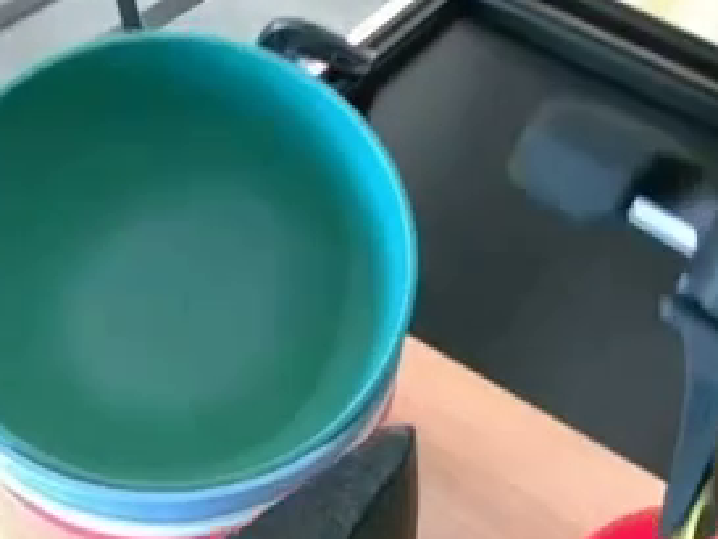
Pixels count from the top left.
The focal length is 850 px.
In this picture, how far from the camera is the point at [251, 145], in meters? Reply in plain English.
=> The range from the camera to the point at [251, 145] is 0.327 metres.
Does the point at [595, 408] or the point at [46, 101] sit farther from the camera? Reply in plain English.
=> Given the point at [595, 408] and the point at [46, 101], the farther one from the lens is the point at [595, 408].
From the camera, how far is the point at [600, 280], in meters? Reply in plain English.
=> Looking through the camera, the point at [600, 280] is about 0.507 metres away.
